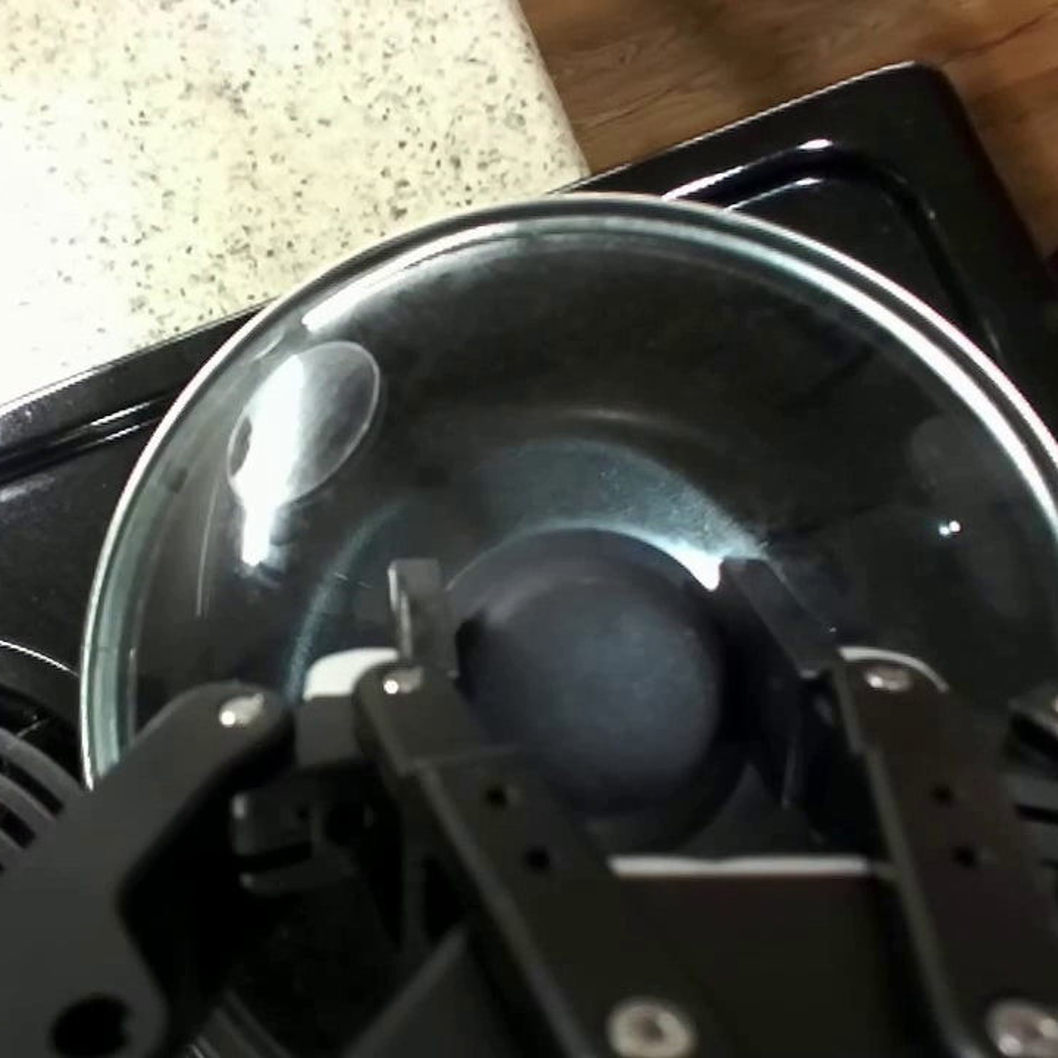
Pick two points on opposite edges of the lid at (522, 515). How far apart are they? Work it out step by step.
True size ≈ 17.9 cm
Opposite edges: (90, 614), (1023, 401)
Size in pixels = √((1023 - 90)² + (614 - 401)²) = 957 px
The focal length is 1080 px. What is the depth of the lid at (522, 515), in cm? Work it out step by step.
Distance from the camera = focal length · true size / size in pixels = 1080 · 17.9 / 957 = 20.2 cm
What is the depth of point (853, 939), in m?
0.09
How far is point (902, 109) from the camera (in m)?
0.31
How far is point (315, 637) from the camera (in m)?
0.22
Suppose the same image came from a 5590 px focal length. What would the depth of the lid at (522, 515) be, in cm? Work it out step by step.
Distance from the camera = focal length · true size / size in pixels = 5590 · 17.9 / 957 = 104.6 cm
